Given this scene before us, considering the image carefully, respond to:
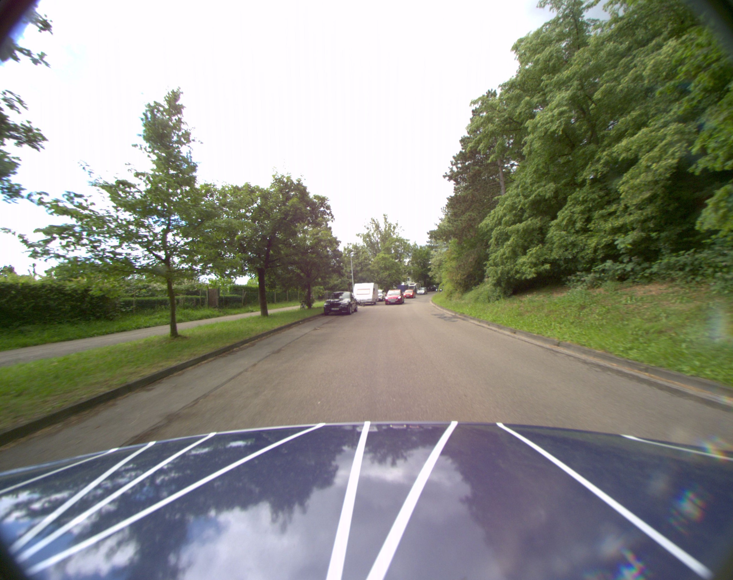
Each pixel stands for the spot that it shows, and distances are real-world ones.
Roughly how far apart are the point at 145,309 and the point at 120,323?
7.58 ft

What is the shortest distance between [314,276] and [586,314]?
18581 millimetres

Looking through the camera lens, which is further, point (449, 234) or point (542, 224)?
point (449, 234)

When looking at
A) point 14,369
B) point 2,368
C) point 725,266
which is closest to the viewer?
point 14,369

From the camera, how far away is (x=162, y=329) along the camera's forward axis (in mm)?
14268

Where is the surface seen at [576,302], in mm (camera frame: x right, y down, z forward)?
(7159, 346, 8822)

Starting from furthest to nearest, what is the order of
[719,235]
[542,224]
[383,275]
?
[383,275], [542,224], [719,235]

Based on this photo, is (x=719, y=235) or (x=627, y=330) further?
(x=627, y=330)

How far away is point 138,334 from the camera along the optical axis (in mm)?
12897

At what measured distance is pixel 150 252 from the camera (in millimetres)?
7519

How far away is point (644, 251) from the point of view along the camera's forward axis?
8.00 meters

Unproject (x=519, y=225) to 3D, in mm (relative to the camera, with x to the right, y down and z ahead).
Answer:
(7786, -3444, 13196)

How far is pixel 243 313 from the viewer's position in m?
23.0

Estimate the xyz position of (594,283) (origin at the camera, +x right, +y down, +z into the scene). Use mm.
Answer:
(8186, -349, 9301)

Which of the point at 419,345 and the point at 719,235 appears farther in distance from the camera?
the point at 419,345

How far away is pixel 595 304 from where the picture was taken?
8.65 m

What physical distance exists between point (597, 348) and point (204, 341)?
35.6ft

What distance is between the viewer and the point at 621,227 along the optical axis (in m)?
8.14

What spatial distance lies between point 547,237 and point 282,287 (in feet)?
58.0

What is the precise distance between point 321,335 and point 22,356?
9546 millimetres

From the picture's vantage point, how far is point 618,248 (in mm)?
8588

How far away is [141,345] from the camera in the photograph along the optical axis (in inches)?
356

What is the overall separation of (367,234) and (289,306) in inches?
1710
